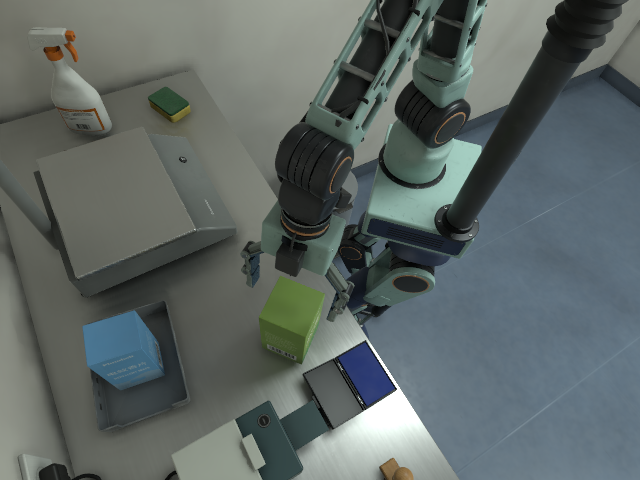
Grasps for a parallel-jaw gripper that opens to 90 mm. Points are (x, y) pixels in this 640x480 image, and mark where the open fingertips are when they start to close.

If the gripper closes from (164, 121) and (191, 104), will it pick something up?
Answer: Yes

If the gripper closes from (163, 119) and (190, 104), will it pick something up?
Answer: Yes

